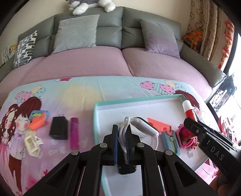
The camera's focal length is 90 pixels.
* **range the teal-rimmed white tray near [96, 120] to the spot at [111, 39] (metres):** 0.813
* **the teal-rimmed white tray near [96, 120] depth estimate (metres):** 0.201
* **true distance the spot at [157, 61] to the spot at [138, 166] (metres):** 0.587
* **additional distance the spot at [111, 39] beyond the spot at [118, 80] (metres):** 0.371
